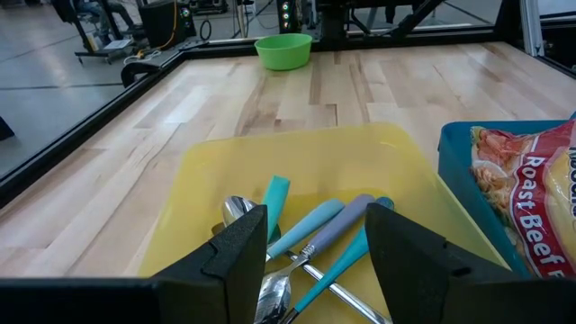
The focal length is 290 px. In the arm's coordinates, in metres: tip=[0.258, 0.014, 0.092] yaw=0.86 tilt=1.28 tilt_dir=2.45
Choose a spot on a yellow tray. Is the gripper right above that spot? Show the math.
Yellow tray: at (340, 162)
Going straight down, the gripper lands: below the picture
Error right in the picture ≈ 0.028 m
Error up in the picture ≈ 0.135 m
Picture right, in the arm's axes = (cos(yaw), sin(yaw)) = (cos(0.86), sin(0.86)) = (0.652, 0.758)
Picture up, in the arm's axes = (-sin(yaw), cos(yaw)) = (-0.758, 0.652)
Move = error right × picture right + error up × picture up = 0.028 × (0.652, 0.758) + 0.135 × (-0.758, 0.652) = (-0.084, 0.109) m
New position = tip + move = (0.258, 0.014) + (-0.084, 0.109) = (0.174, 0.123) m
Distance to move = √((-0.084)² + 0.109²) = 0.138 m
Lined up (within 0.02 m)? 0.138 ≥ 0.02, so no
